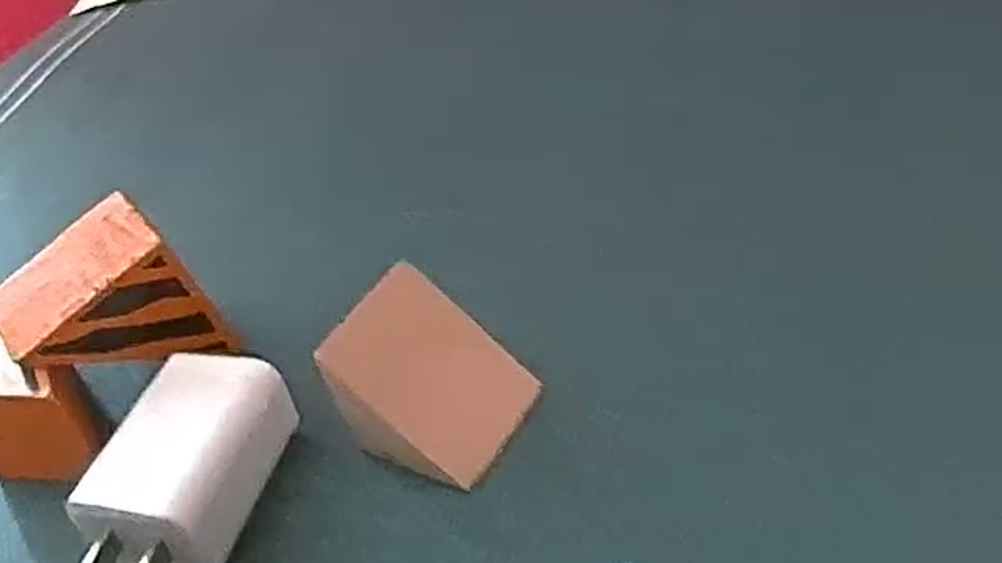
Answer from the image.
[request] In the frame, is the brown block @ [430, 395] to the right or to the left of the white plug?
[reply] right
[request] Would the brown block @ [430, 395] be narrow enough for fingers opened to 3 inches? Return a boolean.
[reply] true
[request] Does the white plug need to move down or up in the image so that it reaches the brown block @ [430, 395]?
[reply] up
